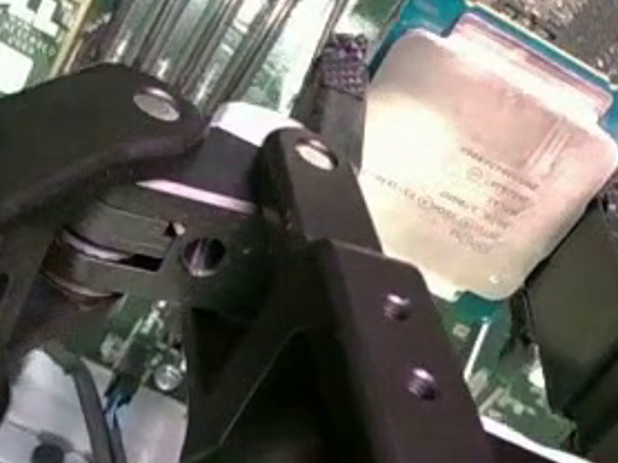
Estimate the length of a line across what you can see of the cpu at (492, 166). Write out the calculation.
Real size ≈ 4.2 cm
Endpoints: (366, 90), (577, 217)
Apparent size = √((577 − 366)² + (217 − 90)²) = 246 px
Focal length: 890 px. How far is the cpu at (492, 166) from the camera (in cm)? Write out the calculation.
Distance = focal length × real size / apparent size = 890 × 4.2 / 246 = 15.2 cm
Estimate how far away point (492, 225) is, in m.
0.150
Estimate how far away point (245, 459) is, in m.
0.071
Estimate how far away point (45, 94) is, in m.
0.096
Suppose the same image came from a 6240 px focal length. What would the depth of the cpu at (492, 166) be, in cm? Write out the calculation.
Distance = focal length × real size / apparent size = 6240 × 4.2 / 246 = 106.5 cm
